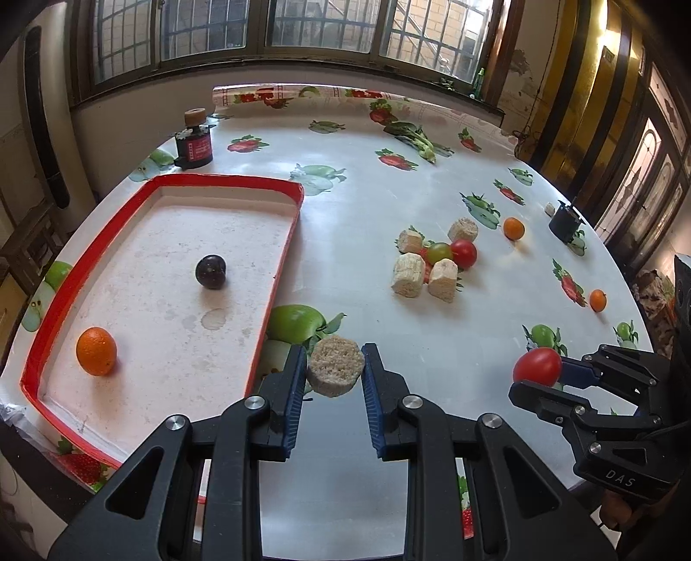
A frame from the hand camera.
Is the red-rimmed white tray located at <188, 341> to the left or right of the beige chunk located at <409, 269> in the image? left
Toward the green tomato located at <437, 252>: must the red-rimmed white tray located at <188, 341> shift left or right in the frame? right
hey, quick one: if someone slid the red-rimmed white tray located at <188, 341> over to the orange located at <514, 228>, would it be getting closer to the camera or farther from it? farther
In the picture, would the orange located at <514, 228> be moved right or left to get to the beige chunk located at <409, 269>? left
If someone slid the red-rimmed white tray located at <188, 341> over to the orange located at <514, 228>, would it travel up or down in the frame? up
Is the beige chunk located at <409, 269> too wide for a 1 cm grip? yes
